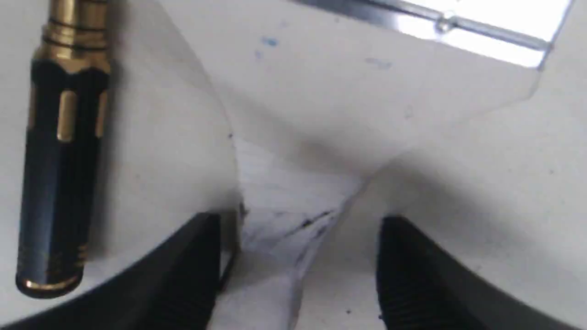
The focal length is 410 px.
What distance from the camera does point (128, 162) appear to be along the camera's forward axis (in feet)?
0.359

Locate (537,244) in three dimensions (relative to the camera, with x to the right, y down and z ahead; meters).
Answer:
(0.063, 0.023, 0.107)

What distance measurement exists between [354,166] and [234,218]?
3.6 cm

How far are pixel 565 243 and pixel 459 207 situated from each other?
3.0 cm

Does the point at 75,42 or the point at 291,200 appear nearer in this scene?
the point at 75,42

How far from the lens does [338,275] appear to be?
11.8 centimetres

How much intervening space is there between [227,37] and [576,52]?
79 mm

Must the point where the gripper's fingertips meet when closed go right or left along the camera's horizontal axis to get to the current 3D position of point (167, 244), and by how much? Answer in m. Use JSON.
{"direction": "left", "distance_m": 0.032}

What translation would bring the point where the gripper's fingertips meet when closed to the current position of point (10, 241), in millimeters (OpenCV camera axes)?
(-85, -1, 0)

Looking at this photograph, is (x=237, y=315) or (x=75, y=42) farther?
(x=237, y=315)

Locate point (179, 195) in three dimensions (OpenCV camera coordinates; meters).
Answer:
(-0.031, 0.011, 0.111)

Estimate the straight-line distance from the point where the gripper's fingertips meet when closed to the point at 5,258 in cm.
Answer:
8.9

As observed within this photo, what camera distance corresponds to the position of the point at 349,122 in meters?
0.103

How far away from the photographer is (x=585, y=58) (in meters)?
0.091

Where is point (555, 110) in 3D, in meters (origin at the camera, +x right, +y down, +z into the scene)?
(0.060, -0.010, 0.095)

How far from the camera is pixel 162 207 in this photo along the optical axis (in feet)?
0.370

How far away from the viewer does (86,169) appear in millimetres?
100

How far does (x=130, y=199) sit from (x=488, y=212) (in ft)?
0.310

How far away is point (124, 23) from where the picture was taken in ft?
0.319

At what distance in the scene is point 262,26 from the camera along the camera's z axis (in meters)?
0.097

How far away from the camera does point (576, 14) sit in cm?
8.9

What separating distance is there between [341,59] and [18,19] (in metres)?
0.078
